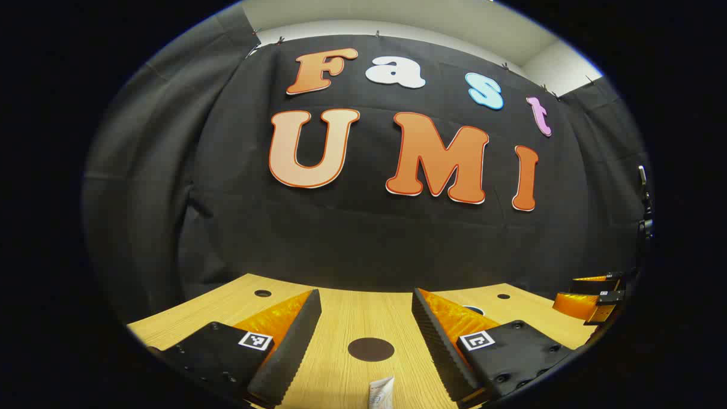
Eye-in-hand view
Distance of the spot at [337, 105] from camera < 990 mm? Yep
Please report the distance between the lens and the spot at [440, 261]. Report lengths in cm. 69.1 cm, roughly.
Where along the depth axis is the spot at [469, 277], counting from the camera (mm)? The camera is 697 mm from the spot at [469, 277].
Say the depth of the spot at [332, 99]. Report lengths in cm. The spot at [332, 99] sits about 66.1 cm away.
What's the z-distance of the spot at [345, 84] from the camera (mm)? Around 662 mm.
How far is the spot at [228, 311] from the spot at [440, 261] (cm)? My estimate is 77.5 cm.
